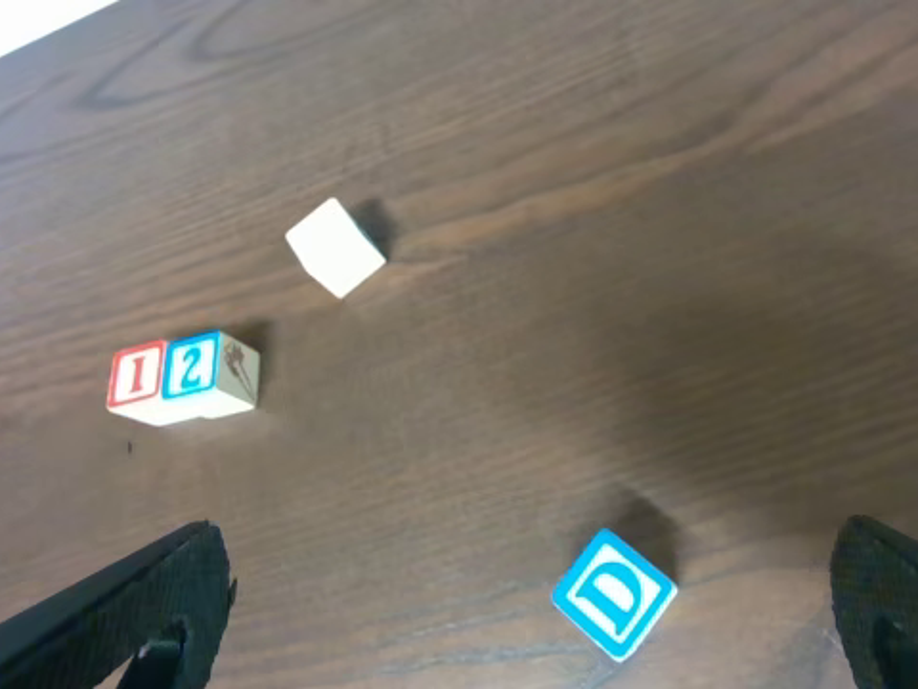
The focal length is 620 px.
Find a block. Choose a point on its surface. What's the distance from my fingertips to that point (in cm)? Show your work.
Where the fingertips would meet: at (518, 569), depth: about 9.5 cm
Block: at (612, 594), depth: about 20.0 cm
Ahead = object depth - fingertip depth = 20.0 - 9.5 = 10.5 cm
Right of the fingertips: about 3.0 cm
Down from the fingertips: about 4.7 cm
Straight-line distance = sqrt(ahead^2 + right^2 + down^2) = sqrt(10.5^2 + 3.0^2 + 4.7^2) = 11.9 cm
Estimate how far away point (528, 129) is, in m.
0.321
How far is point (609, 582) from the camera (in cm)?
20.1
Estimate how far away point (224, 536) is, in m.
0.279
